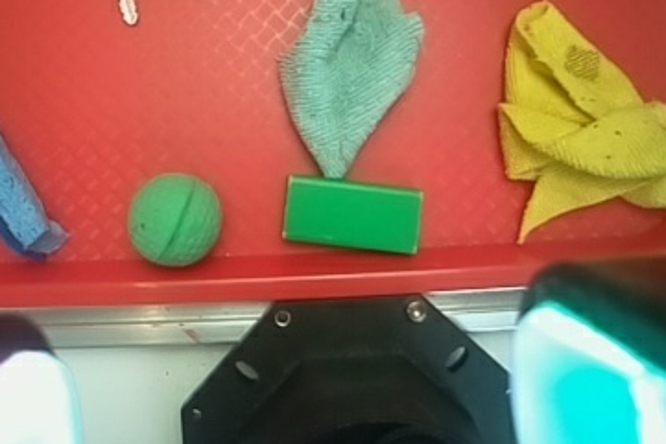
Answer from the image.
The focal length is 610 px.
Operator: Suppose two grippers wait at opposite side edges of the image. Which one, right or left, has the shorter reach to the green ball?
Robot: left
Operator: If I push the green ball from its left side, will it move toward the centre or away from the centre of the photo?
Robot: toward the centre
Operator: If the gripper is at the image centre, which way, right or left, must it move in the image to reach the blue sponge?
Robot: left
